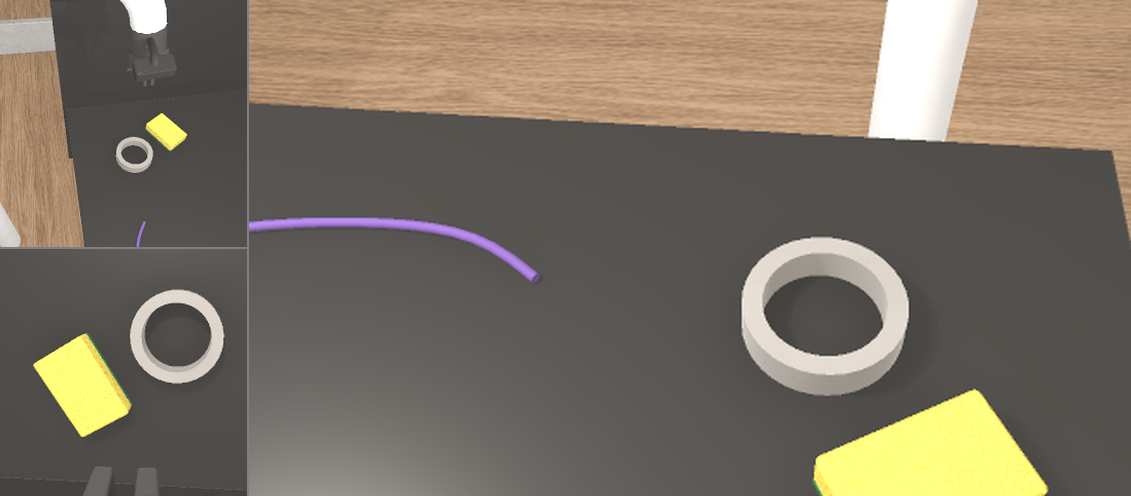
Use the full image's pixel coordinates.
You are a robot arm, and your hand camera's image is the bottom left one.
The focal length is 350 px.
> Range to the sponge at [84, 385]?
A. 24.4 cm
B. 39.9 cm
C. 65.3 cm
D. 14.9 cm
B
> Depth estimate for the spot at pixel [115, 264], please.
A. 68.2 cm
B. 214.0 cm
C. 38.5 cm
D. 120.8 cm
C
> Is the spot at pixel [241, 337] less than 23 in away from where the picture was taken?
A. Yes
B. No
A
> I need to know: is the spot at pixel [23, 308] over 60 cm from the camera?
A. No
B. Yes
A
